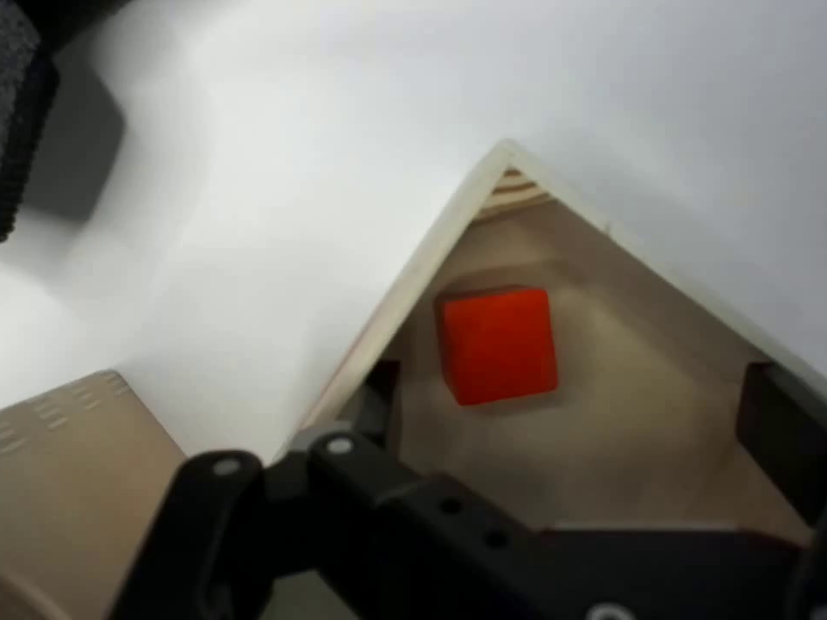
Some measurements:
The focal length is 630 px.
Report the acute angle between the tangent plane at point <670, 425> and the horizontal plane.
2 deg
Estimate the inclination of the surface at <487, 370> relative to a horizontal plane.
4 deg
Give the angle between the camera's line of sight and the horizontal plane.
85 deg
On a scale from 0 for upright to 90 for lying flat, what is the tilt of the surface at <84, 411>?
0 deg
